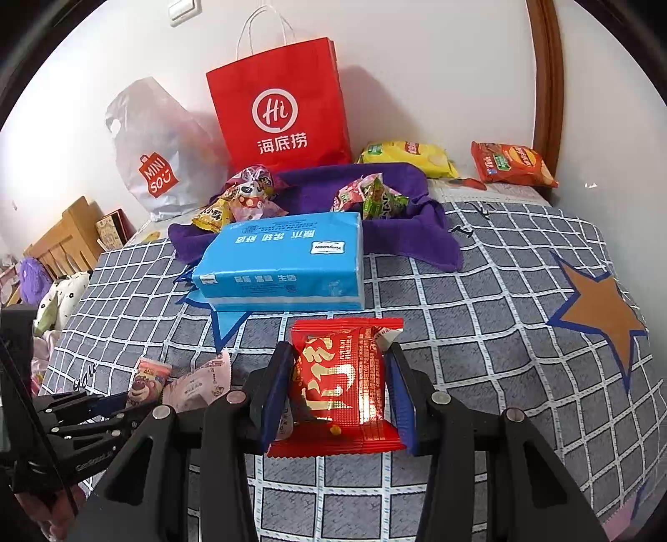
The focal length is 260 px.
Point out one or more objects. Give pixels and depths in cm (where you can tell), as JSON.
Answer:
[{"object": "white plastic bag", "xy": [159, 159], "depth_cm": 36.7}, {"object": "yellow chip bag", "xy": [409, 156], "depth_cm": 41.3}, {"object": "red paper bag", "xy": [279, 109], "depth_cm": 35.5}, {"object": "purple cloth", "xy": [334, 188]}, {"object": "red foil snack packet", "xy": [338, 375], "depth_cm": 9.5}, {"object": "blue tissue pack", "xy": [284, 254], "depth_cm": 20.7}]

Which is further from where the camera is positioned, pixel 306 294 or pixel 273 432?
pixel 306 294

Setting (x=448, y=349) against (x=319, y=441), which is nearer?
(x=319, y=441)

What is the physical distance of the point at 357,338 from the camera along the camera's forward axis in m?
0.10

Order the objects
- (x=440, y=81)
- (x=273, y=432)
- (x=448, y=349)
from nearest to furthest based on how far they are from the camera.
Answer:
(x=273, y=432), (x=448, y=349), (x=440, y=81)

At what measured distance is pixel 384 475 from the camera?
0.13m

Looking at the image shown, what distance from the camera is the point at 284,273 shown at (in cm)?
19.9

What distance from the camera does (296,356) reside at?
10.7 centimetres

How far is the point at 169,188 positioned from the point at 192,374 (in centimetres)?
42.6

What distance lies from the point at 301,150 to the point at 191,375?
0.39 meters

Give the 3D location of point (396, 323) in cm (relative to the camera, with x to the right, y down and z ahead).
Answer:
(2.6, 1.8, 11.1)

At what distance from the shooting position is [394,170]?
1.281 ft

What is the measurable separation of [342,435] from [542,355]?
0.601 feet

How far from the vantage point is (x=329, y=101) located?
1.109ft

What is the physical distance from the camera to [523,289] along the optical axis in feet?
0.70

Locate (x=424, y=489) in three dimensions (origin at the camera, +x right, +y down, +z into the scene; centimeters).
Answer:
(5.4, 12.9, 11.6)

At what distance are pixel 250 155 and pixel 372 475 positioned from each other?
504 millimetres

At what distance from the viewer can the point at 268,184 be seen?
0.37m
